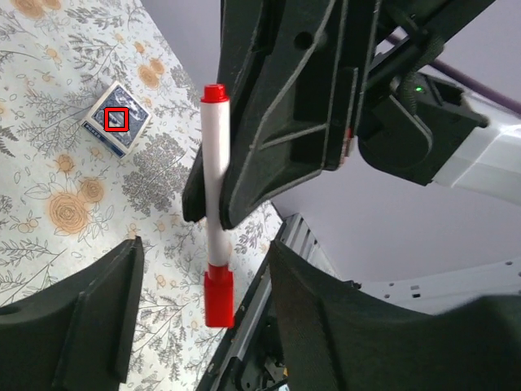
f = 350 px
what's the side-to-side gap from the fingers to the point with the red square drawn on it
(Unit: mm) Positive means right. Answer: -110
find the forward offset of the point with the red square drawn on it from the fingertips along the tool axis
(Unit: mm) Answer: 265
